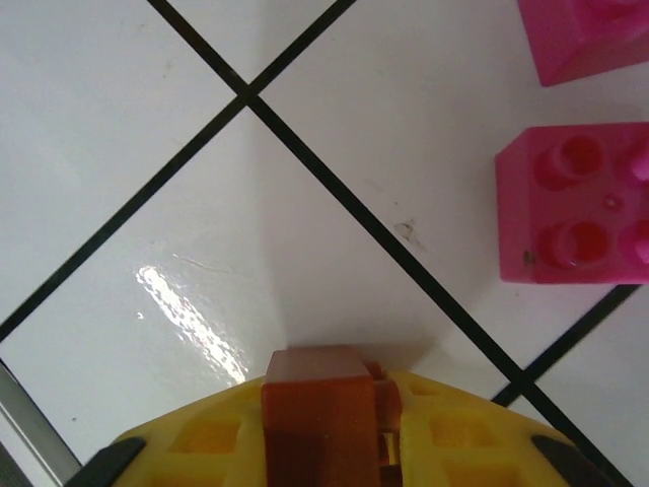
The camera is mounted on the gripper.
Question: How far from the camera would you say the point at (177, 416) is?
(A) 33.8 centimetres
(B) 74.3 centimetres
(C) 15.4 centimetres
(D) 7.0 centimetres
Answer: D

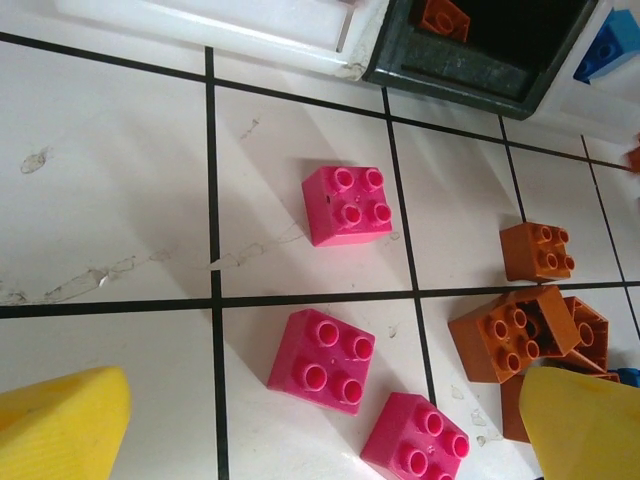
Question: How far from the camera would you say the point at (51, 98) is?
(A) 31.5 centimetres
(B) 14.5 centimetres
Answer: B

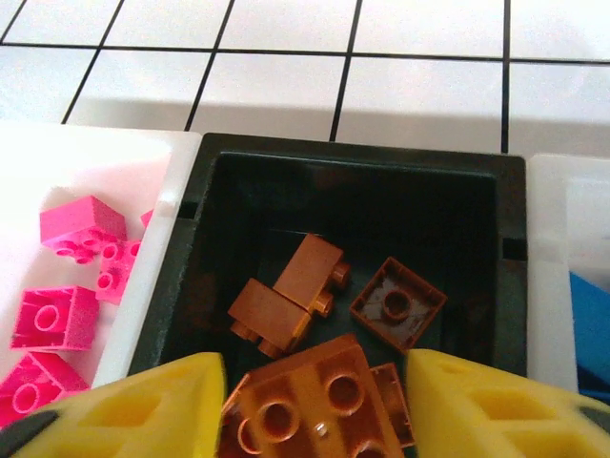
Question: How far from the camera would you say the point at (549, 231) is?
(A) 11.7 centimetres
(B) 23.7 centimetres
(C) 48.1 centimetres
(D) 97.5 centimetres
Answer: A

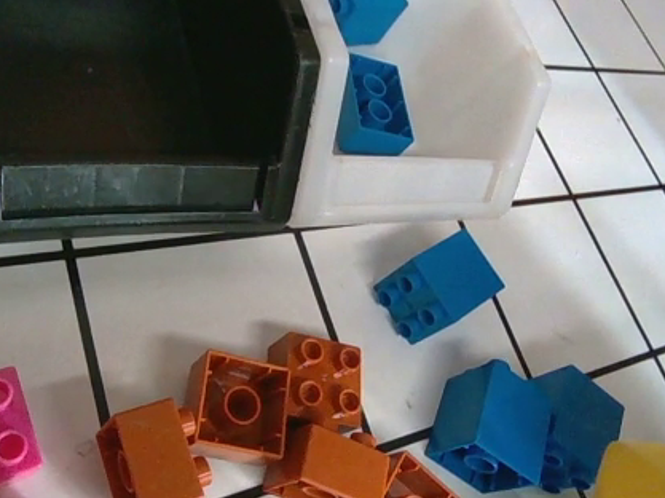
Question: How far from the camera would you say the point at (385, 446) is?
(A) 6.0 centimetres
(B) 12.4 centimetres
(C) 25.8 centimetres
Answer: C

